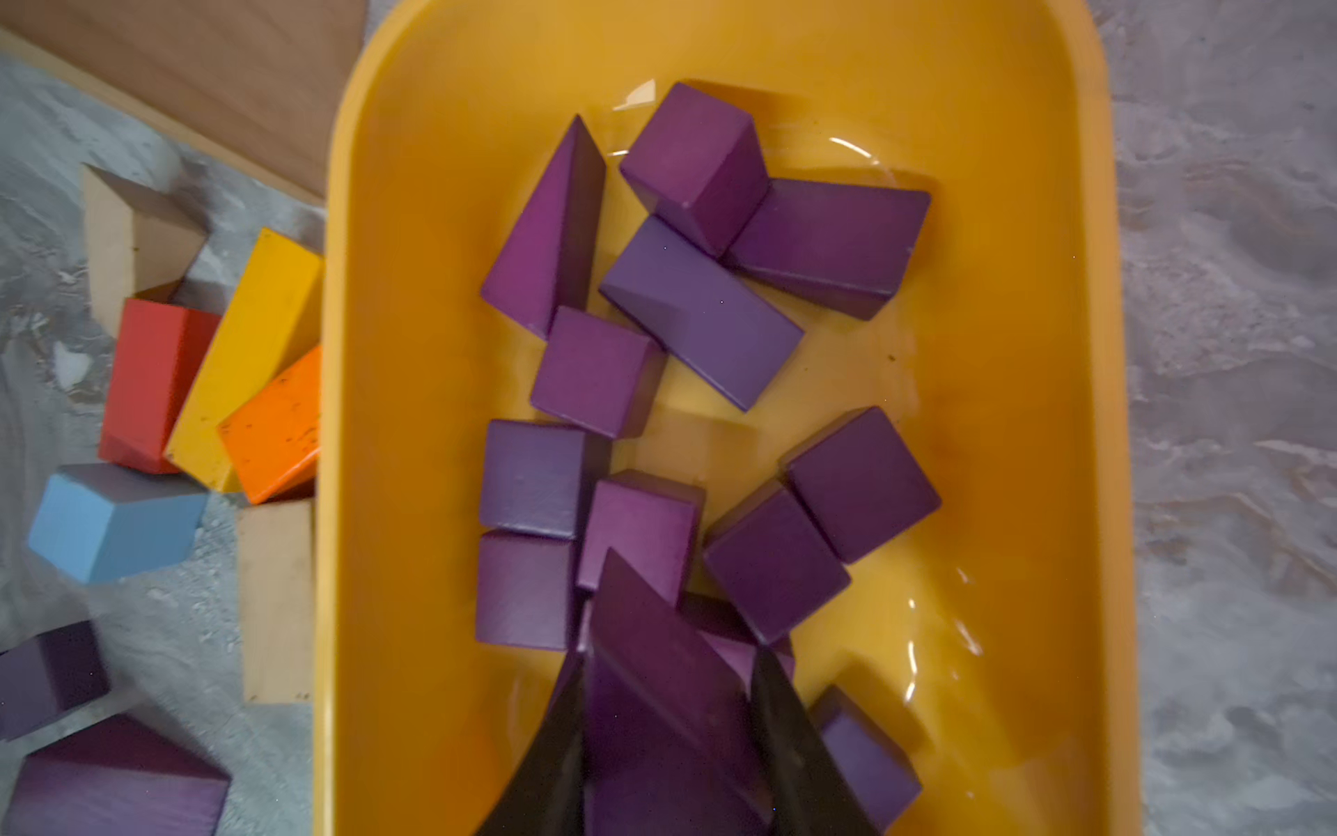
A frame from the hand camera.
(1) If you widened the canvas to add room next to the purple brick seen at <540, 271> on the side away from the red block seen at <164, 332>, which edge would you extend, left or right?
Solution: Right
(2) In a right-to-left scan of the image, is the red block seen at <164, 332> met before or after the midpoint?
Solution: After
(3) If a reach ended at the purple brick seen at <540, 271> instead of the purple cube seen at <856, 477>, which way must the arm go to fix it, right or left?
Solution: Right
